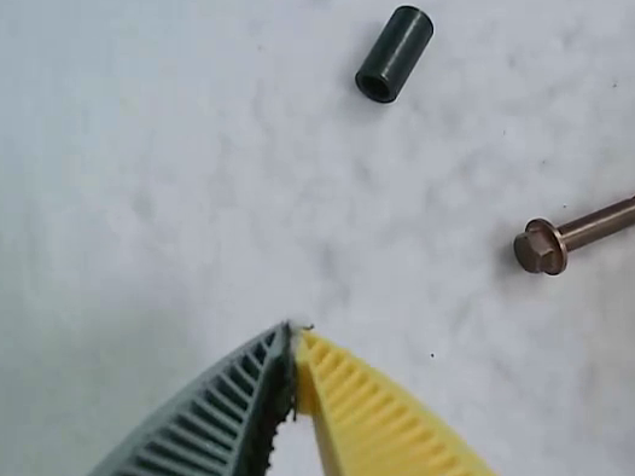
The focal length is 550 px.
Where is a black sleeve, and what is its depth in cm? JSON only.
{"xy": [392, 53], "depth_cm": 18.9}
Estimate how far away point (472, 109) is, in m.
0.20
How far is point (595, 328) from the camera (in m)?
0.18
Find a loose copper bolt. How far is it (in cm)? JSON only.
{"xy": [607, 222], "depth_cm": 17.5}
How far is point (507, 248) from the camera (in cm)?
18.6
